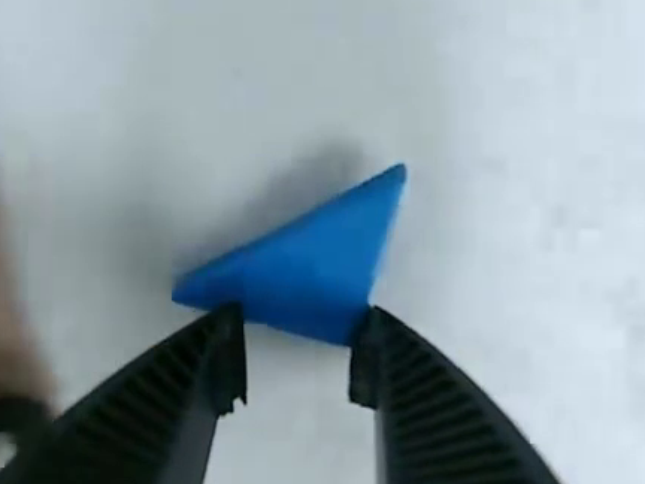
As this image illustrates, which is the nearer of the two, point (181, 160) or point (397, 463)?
point (397, 463)

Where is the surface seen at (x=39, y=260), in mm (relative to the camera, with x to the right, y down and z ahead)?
(-60, 4, 140)

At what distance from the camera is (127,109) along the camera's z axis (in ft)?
0.447

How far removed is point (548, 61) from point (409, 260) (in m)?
0.049

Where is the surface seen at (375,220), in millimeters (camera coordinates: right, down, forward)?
(10, -4, 131)

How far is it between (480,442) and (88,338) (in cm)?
8.7

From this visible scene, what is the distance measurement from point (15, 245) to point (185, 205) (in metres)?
0.037

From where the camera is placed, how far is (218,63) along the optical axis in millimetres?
136

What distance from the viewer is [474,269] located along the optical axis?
5.73 inches

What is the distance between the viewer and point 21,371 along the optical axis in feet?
0.462

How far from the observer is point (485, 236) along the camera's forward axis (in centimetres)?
14.4

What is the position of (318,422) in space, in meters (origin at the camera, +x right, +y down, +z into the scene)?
(-0.001, 0.040, 0.149)

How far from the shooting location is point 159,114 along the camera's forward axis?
0.449 ft

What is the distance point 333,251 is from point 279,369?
31 millimetres

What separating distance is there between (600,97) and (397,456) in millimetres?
88

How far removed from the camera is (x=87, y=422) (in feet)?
0.315

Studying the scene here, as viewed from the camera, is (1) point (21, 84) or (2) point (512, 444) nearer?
(2) point (512, 444)

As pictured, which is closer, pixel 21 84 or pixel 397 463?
pixel 397 463

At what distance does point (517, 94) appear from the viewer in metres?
0.140

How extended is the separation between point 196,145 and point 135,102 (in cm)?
1.5

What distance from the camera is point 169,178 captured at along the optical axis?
0.139 metres
